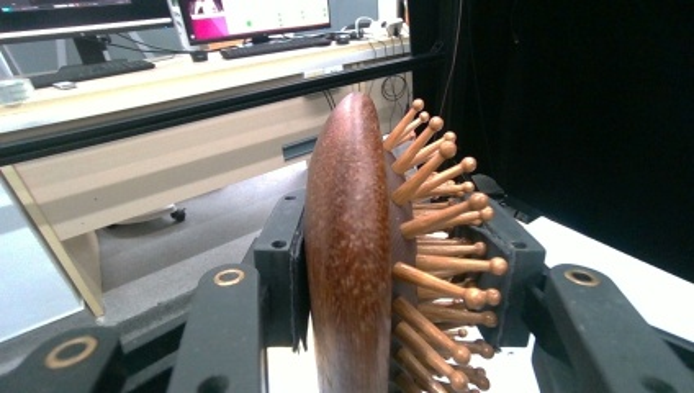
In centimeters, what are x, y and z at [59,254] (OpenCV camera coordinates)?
(-90.6, 18.3, 110.7)

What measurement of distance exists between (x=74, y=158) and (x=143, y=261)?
0.62 meters

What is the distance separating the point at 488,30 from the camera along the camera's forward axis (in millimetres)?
1210

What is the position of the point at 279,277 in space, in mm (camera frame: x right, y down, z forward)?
(-15, 18, 79)

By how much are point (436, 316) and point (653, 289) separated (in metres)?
0.43

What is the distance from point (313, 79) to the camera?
3.294ft

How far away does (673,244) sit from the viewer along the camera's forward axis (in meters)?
1.04

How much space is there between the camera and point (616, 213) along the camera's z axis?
115.3cm

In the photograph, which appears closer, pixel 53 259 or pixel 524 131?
pixel 53 259

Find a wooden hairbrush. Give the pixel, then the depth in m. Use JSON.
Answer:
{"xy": [352, 246], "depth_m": 0.067}

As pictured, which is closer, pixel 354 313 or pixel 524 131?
pixel 354 313

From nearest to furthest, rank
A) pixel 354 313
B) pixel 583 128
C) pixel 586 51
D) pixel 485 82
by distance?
pixel 354 313 → pixel 586 51 → pixel 583 128 → pixel 485 82

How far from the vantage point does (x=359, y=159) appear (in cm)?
7.5

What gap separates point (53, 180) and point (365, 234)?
1.29 m

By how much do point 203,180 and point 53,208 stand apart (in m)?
0.44

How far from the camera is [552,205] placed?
1.34m

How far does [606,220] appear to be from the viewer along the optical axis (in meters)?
1.19

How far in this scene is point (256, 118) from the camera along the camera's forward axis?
4.210 ft
